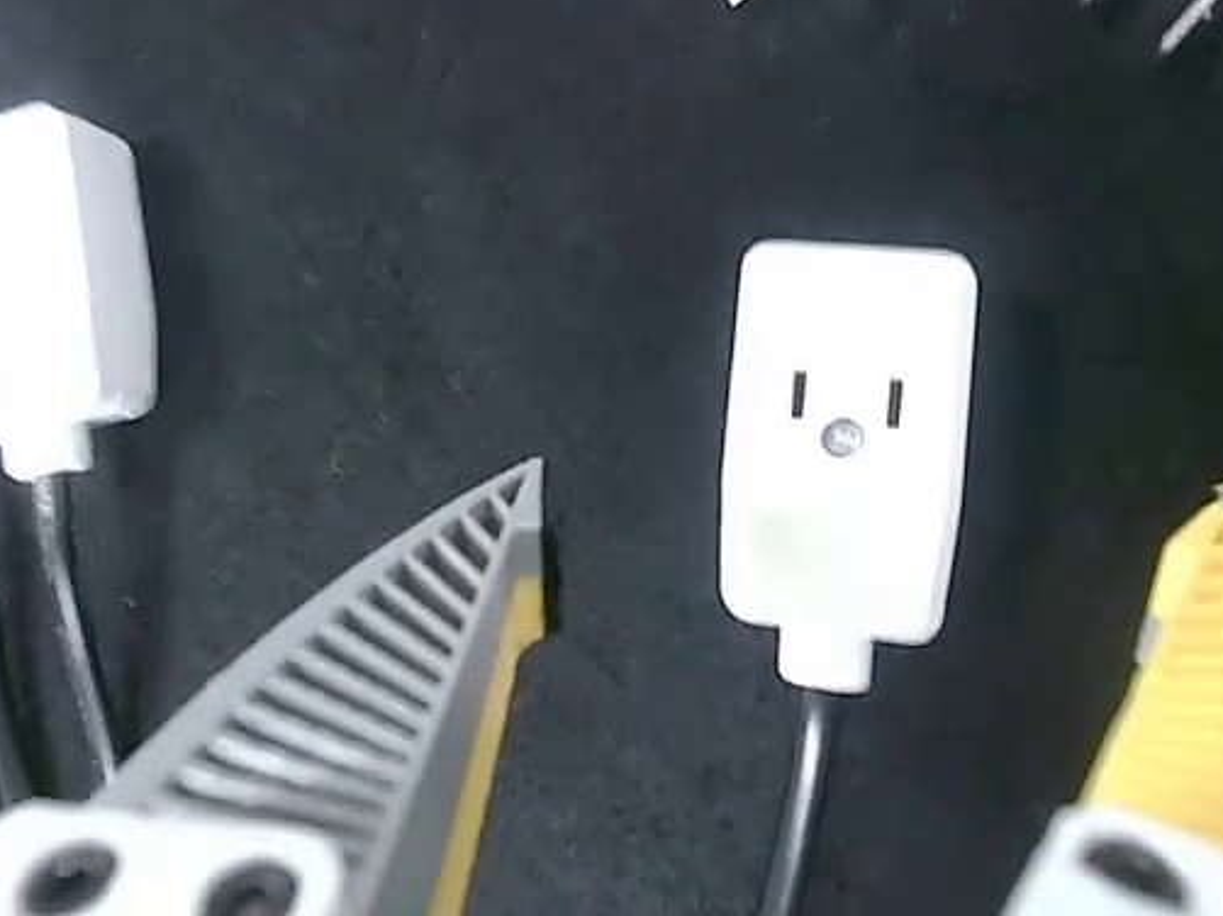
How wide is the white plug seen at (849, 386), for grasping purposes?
About 30 mm.

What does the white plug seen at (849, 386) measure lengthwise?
About 59 mm.

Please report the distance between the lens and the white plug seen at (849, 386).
About 144 mm.

